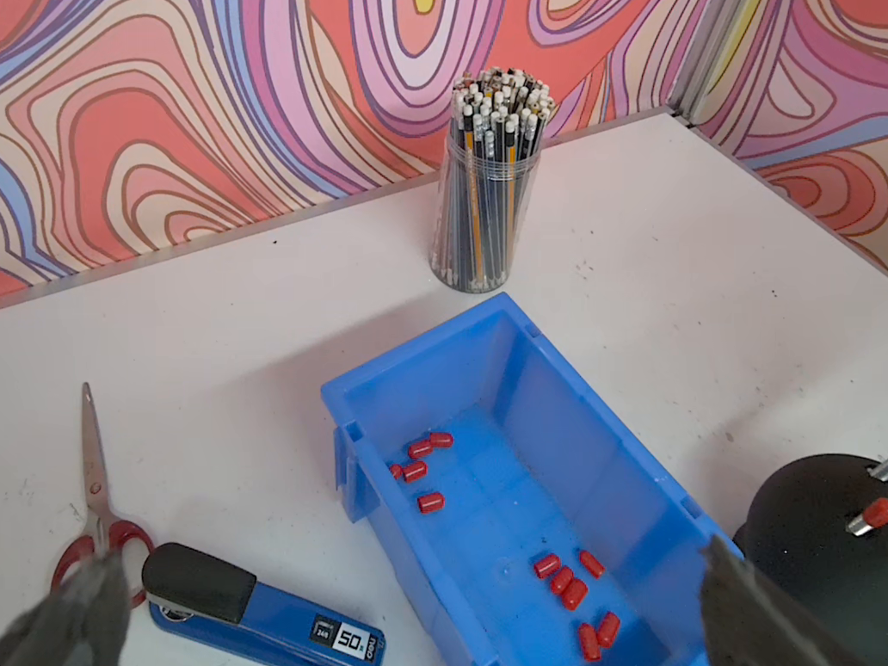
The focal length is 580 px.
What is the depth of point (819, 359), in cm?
54.3
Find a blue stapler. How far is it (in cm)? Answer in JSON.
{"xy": [211, 604], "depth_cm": 32.5}
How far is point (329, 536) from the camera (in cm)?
41.1
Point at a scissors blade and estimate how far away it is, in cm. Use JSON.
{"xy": [96, 490], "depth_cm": 41.8}
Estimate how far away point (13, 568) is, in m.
0.383
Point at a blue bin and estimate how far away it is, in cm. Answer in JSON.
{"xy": [550, 478], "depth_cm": 43.7}
